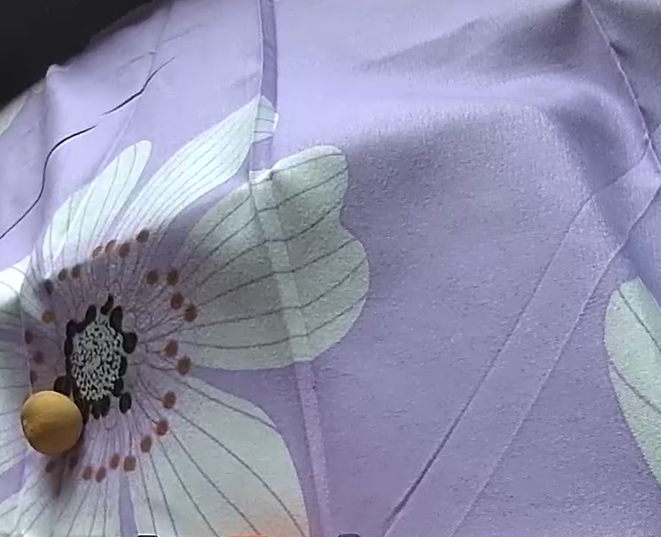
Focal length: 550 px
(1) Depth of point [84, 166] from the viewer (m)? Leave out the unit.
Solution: 0.29
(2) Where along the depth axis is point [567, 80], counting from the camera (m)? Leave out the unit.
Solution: 0.21
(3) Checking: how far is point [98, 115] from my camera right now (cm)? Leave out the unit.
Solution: 34
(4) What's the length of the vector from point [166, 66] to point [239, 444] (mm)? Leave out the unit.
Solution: 280
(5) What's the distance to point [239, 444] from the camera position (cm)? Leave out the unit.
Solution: 17
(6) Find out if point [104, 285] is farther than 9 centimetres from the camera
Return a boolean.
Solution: True
